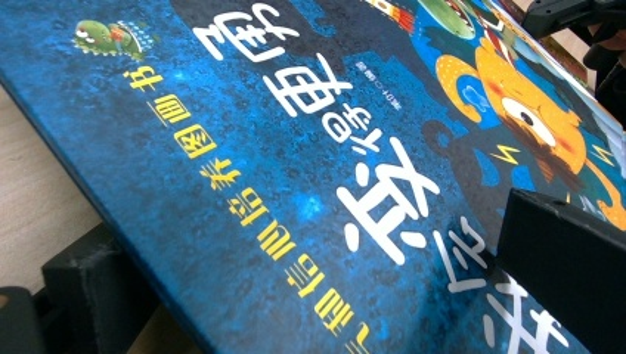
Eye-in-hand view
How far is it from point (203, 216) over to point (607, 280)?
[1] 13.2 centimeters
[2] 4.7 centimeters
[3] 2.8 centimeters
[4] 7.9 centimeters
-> 4
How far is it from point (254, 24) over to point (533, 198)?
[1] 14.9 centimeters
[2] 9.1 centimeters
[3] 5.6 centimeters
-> 2
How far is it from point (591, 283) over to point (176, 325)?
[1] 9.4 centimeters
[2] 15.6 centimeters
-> 1
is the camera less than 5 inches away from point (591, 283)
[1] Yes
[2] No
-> 1
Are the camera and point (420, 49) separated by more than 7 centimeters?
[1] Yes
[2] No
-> 1
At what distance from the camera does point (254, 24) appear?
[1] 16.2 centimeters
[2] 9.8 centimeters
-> 2
